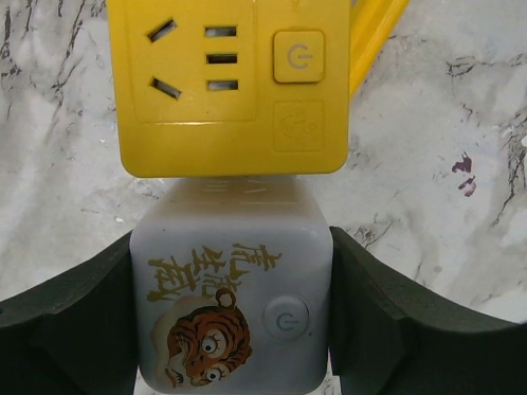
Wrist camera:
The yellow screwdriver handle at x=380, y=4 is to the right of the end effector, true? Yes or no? Yes.
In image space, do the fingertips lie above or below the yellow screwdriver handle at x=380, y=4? Below.
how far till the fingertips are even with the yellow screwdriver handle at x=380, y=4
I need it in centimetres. 8 centimetres.
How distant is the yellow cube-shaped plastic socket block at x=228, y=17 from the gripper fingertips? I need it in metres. 0.08 metres.
